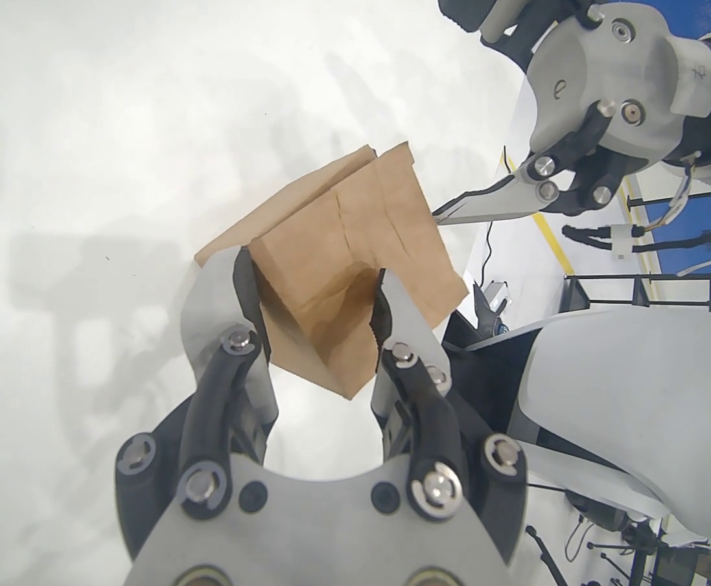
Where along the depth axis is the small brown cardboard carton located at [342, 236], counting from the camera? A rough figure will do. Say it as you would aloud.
five inches
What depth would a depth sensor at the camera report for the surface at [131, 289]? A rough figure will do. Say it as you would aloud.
six inches
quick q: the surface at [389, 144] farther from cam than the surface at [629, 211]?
no
